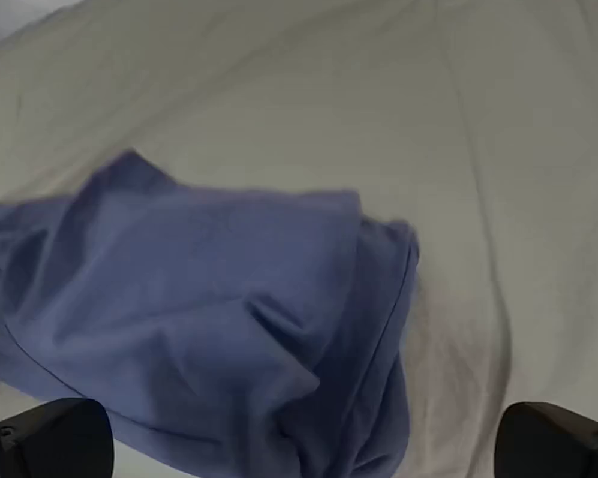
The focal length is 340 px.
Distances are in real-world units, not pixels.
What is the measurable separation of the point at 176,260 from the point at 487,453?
0.21 metres

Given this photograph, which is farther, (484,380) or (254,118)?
(254,118)

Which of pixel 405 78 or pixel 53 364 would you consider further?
pixel 405 78

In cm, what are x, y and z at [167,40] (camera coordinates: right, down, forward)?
(-17.4, -26.2, 38.1)

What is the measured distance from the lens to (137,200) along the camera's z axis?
22.1cm

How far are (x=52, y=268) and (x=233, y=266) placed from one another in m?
0.16

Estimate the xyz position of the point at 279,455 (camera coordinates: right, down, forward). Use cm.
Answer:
(-0.8, 9.1, 12.5)

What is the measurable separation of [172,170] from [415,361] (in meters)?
0.21

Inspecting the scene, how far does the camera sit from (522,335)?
15.1 centimetres

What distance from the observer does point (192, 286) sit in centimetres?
20.5

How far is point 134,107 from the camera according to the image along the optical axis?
29.7cm

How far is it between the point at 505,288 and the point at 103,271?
26.1 centimetres

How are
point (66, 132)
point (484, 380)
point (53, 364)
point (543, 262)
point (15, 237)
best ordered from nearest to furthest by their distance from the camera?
point (484, 380) < point (543, 262) < point (53, 364) < point (15, 237) < point (66, 132)

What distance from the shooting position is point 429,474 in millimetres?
125

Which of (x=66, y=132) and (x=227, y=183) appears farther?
(x=66, y=132)

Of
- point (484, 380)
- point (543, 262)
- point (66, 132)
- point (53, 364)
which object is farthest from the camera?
point (66, 132)

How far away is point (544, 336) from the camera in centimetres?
14.8

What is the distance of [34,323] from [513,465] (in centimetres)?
29.4

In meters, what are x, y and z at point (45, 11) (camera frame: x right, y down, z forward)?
(-1.012, -0.911, 0.907)

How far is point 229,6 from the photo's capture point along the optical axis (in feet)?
1.39

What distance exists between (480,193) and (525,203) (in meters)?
0.03

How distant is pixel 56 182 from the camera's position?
0.25 m

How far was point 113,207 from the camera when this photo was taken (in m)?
0.22
